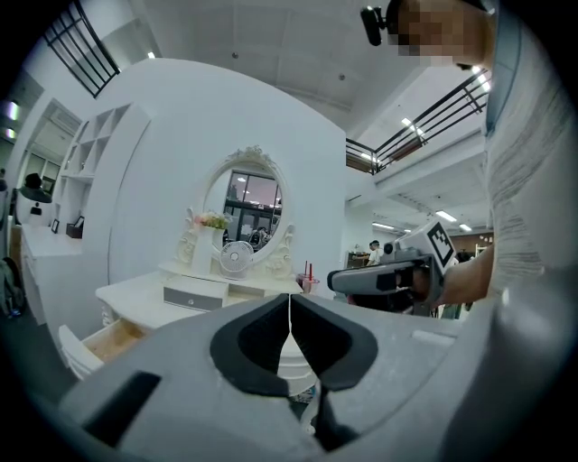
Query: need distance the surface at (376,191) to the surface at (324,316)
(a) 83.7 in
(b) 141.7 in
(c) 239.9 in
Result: b
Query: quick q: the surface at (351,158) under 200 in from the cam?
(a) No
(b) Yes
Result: b
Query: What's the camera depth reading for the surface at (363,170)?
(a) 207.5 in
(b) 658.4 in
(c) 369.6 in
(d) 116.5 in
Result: d
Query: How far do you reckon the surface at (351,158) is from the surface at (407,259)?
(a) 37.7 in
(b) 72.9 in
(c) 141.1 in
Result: c
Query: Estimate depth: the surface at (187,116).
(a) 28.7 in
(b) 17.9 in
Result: a
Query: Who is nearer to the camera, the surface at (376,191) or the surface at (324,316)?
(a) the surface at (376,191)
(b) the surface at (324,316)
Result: b
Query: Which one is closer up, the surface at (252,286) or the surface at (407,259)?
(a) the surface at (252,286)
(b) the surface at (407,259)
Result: b
